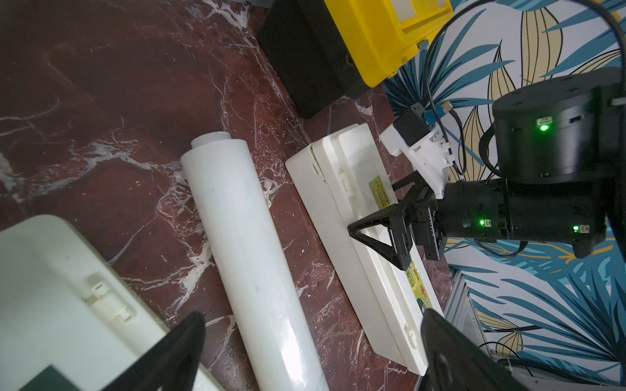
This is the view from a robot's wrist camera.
Question: At what distance from the camera does the roll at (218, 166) appear? In millimetres, please.
Answer: Around 205 millimeters

Question: How far sideways must you move the gripper to be aligned with the roll? In millimetres, please.
Answer: 88 millimeters to the left

Question: up or down in the cam view to aim at the roll
Answer: Up

